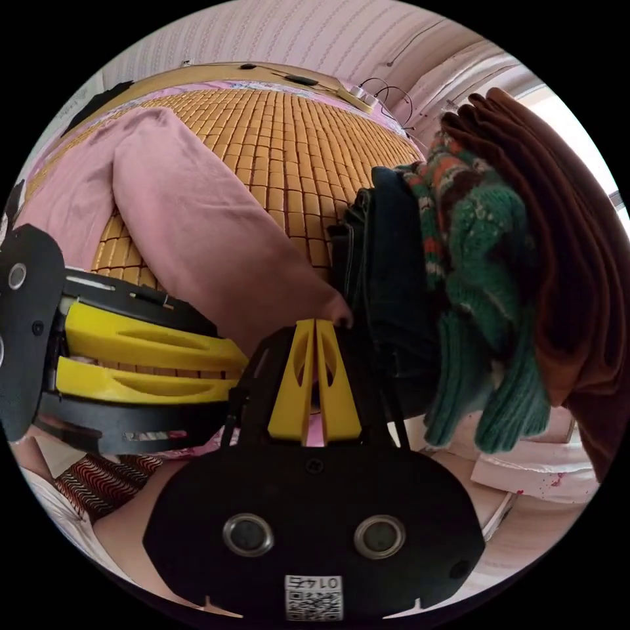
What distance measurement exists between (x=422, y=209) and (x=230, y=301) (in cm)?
19.0

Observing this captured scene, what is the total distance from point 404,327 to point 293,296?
0.369 ft

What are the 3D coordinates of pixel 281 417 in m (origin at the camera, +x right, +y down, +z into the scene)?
(-0.013, 0.036, 0.063)

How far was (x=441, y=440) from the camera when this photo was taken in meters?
0.090

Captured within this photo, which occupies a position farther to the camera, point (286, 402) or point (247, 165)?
point (247, 165)

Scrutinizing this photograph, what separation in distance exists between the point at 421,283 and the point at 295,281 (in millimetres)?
118

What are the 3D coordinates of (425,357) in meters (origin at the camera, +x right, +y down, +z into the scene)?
(0.075, 0.024, 0.112)

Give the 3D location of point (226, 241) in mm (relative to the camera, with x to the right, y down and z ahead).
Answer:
(-92, -82, 167)

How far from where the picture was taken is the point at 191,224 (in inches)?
6.07

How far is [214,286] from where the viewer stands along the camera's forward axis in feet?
0.519

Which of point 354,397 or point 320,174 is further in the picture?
point 320,174

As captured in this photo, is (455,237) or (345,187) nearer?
(455,237)

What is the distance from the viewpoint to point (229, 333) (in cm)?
15.9

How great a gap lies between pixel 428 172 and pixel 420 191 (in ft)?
0.097

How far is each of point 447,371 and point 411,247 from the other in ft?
0.290

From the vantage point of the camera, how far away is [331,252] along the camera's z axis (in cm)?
21.4

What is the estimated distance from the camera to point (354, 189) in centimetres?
25.9

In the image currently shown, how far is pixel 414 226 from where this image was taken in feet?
0.407

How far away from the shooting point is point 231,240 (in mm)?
168

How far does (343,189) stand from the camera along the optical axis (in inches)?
9.80

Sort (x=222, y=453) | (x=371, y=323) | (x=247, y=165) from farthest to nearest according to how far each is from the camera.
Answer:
(x=247, y=165) → (x=371, y=323) → (x=222, y=453)

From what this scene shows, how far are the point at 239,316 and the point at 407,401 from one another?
17.1cm

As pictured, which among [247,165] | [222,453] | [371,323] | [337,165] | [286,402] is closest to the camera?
[222,453]
